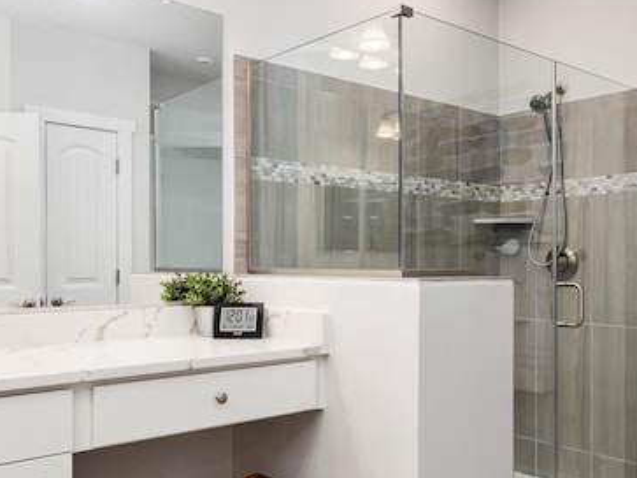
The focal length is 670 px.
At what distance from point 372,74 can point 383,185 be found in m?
0.35

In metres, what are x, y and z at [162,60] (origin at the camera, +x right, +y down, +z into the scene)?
(-0.52, -0.59, 2.29)

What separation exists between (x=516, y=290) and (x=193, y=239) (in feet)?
3.59

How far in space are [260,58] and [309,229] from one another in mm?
687

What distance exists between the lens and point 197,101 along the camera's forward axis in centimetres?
236

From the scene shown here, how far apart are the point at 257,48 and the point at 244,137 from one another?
34cm

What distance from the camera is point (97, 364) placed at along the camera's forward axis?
1.58 m

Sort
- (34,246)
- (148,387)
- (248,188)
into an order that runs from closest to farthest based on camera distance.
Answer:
(148,387)
(34,246)
(248,188)

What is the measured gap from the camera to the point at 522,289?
86.4 inches

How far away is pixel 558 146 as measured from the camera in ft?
7.93

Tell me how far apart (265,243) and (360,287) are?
593mm

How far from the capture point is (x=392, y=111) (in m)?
1.97

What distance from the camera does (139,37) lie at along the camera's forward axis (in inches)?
88.5

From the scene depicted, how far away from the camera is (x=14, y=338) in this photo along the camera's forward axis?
1.98m

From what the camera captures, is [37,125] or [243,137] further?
[243,137]

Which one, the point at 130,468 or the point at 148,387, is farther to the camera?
the point at 130,468

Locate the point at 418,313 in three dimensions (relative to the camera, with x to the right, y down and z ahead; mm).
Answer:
(257, 192, 1706)

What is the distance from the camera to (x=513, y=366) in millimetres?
2000

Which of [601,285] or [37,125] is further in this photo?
[601,285]

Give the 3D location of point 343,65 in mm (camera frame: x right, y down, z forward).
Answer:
(82, -560, 2202)

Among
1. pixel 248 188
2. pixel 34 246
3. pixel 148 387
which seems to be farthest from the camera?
pixel 248 188

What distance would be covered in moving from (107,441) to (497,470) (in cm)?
108

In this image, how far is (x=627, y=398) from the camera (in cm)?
267
